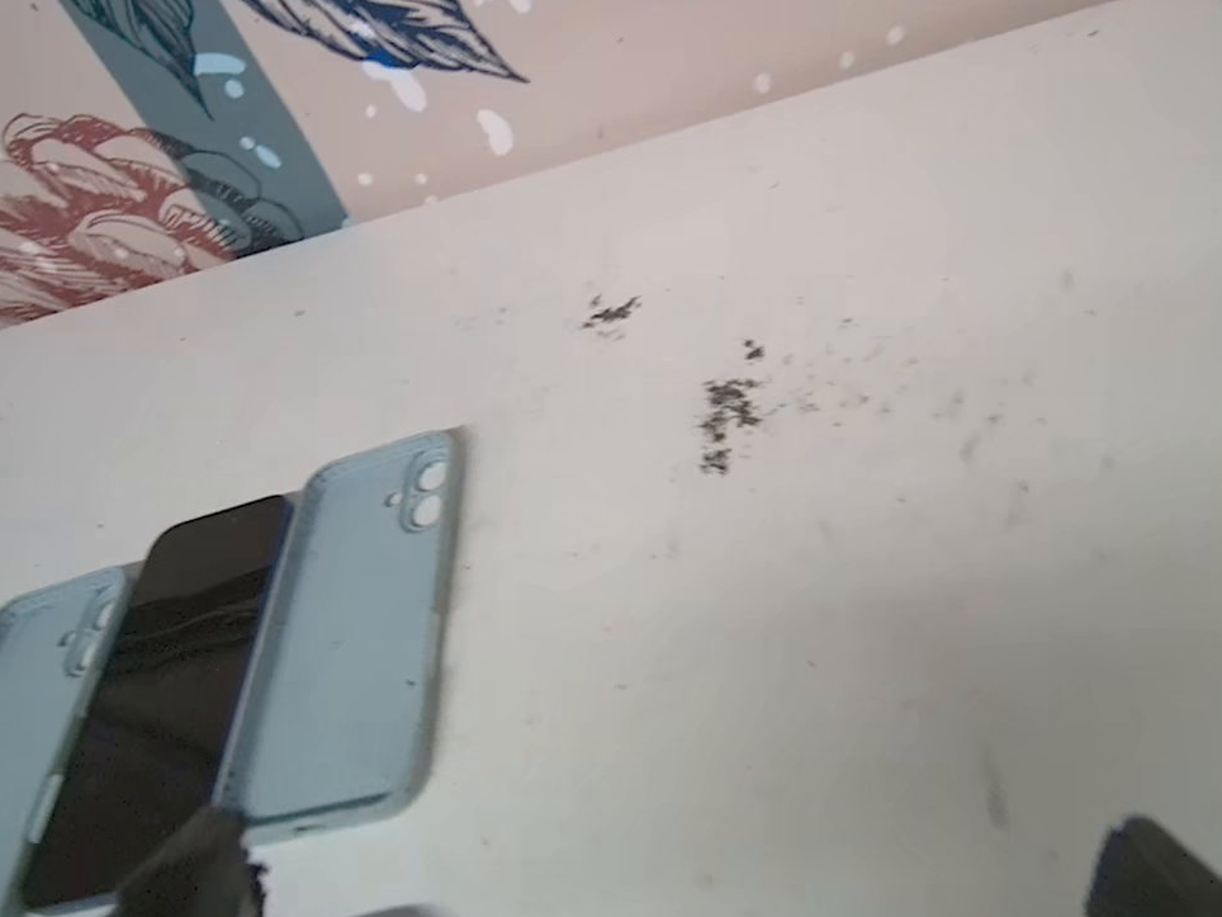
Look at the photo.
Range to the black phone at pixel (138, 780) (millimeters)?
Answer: Roughly 313 mm
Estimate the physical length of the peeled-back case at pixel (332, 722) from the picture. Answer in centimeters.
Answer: Roughly 15.2 cm
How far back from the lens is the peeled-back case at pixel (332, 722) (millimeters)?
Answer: Roughly 308 mm
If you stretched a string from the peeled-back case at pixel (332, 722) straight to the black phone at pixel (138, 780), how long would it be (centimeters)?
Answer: Roughly 7.7 cm
